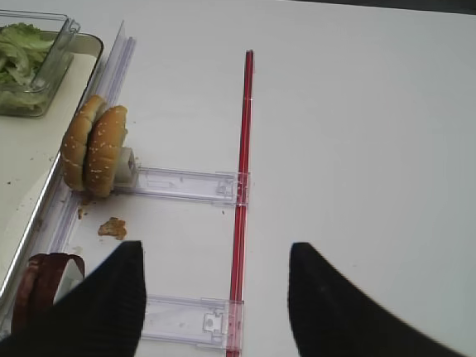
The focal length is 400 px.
According to the wrist camera, the patties near [37, 286] sits relative to the claw's center line at 12.1 cm down.
In this image, the depth of the red rod near [242, 187] is roughly 41.7 cm.
To reach the red rod near [242, 187], the hand has to go right.
Along the tool axis, the patties near [37, 286] sits beyond the tool tip by 13.3 cm.
Measured left/right from the fingertips, the patties near [37, 286] sits 12.7 cm left.
